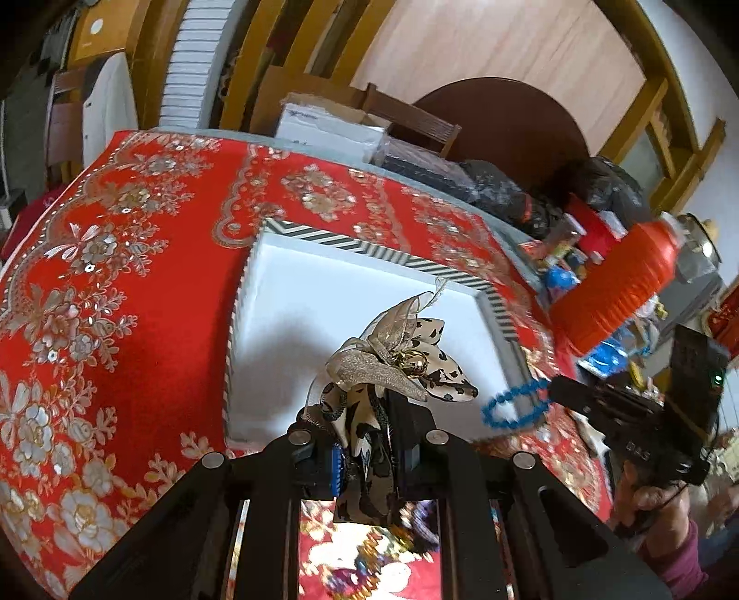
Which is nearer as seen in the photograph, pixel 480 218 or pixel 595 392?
pixel 595 392

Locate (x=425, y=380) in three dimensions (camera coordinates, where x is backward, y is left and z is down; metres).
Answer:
(-0.141, -0.028, 0.036)

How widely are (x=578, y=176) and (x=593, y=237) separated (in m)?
0.34

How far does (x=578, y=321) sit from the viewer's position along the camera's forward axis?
40.5 centimetres

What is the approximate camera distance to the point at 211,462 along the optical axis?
0.06 meters

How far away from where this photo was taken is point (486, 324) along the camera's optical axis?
0.39 meters

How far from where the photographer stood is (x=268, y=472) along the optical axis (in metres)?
0.06

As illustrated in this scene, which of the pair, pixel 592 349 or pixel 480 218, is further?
pixel 480 218

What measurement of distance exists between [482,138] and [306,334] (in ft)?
4.08

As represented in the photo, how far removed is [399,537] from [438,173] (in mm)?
785

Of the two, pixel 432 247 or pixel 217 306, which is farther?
pixel 432 247

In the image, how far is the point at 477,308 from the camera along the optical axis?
0.40 meters

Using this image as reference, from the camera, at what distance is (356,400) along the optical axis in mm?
102

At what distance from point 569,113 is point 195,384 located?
1654 mm

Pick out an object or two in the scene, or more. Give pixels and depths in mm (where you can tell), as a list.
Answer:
- blue bead bracelet [513,406]
- leopard-print bow [407,360]: 136 mm

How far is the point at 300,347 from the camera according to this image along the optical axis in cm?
24.3

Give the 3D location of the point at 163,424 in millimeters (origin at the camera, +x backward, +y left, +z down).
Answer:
(-153, 149, 83)

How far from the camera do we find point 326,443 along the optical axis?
0.262 feet
